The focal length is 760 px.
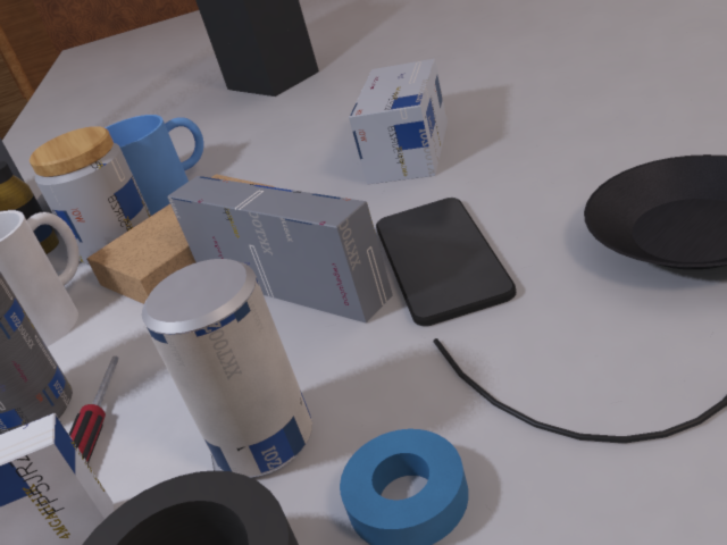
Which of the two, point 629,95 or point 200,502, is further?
point 629,95

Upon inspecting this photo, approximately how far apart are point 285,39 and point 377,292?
0.569 metres

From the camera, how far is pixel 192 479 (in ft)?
1.316

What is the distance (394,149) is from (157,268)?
24.5cm

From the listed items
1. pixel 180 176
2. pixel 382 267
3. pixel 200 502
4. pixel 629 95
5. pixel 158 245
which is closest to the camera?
pixel 200 502

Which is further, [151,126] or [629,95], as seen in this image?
[151,126]

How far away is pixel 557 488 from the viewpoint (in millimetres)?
399

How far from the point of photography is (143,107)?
1134 mm

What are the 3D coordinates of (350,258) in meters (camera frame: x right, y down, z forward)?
(-0.009, -0.010, 0.530)

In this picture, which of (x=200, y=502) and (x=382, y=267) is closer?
(x=200, y=502)

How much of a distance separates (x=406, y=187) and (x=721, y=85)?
324 millimetres

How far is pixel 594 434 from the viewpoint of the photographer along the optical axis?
0.418 meters

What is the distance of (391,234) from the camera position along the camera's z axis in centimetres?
63.9

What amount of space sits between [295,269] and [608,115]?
36.9 cm

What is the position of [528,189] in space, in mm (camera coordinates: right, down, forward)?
(145, -73, 661)

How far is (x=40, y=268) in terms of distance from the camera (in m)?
0.623

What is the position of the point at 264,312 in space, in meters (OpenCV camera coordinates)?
(-0.055, 0.023, 0.421)

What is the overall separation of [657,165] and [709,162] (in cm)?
3.8

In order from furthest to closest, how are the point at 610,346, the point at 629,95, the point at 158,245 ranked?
the point at 629,95 > the point at 158,245 > the point at 610,346

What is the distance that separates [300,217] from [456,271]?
0.126 m

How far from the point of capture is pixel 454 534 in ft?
1.286

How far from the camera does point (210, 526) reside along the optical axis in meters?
0.399

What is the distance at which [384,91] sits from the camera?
2.415ft
